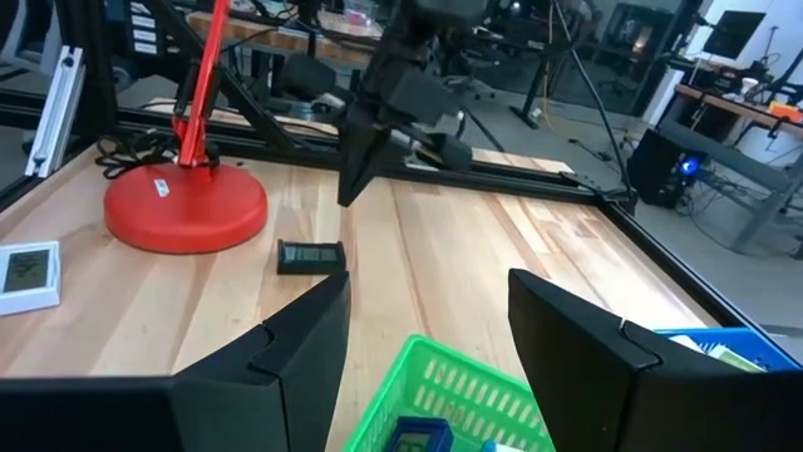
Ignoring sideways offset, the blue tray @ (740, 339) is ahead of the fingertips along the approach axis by 8 in.
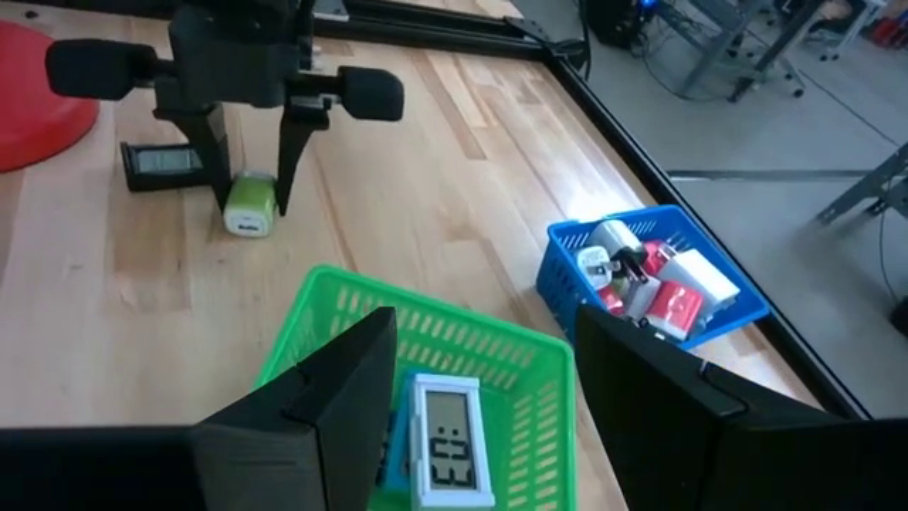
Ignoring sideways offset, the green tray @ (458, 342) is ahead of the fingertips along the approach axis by 5 in.
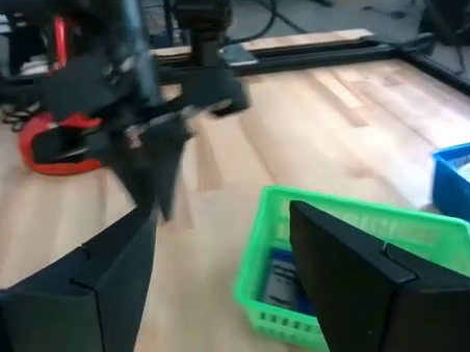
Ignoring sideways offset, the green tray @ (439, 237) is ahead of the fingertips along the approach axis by 5 in.
